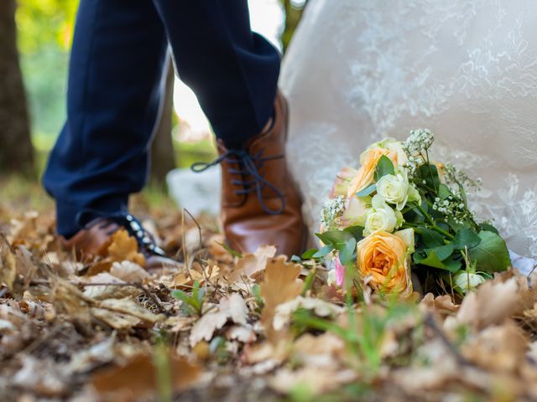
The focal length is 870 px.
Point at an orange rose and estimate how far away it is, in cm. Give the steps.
Position in the image: (386, 261)
Edges: (385, 232), (387, 292)
Apparent span = sqrt((387 - 385)^2 + (292 - 232)^2) = 60 px
Real span ≈ 7.2 cm
Depth = focal length * real span / apparent span = 870 * 7.2 / 60 = 104.4 cm
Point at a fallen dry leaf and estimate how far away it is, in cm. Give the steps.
Position in the image: (143, 377)
Edges: (91, 383), (200, 370)
Apparent span = sqrt((200 - 91)^2 + (383 - 370)^2) = 110 px
Real span ≈ 9.8 cm
Depth = focal length * real span / apparent span = 870 * 9.8 / 110 = 77.5 cm
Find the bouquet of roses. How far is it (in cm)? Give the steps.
Position in the image: (407, 224)
Edges: (330, 193), (509, 264)
Apparent span = sqrt((509 - 330)^2 + (264 - 193)^2) = 193 px
Real span ≈ 23.8 cm
Depth = focal length * real span / apparent span = 870 * 23.8 / 193 = 107.3 cm
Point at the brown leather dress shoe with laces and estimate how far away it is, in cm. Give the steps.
Position in the image: (262, 191)
Edges: (262, 244), (278, 92)
Apparent span = sqrt((278 - 262)^2 + (244 - 92)^2) = 153 px
Real span ≈ 25.1 cm
Depth = focal length * real span / apparent span = 870 * 25.1 / 153 = 142.7 cm
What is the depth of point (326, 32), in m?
1.522
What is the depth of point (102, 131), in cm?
145.2
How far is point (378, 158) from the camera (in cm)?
110.9
